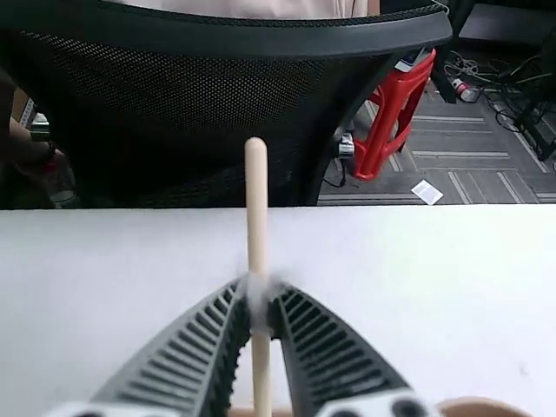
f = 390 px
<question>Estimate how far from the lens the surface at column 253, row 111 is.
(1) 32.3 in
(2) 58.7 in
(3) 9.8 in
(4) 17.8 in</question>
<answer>4</answer>
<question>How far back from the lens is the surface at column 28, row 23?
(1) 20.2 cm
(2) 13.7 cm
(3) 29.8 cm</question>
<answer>3</answer>
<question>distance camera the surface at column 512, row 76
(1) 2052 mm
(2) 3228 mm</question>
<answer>1</answer>
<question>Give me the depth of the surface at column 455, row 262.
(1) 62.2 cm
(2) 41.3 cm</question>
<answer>2</answer>
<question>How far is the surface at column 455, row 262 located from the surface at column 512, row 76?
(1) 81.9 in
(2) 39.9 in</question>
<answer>1</answer>
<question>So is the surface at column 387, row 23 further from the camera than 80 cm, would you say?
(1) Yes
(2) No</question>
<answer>2</answer>
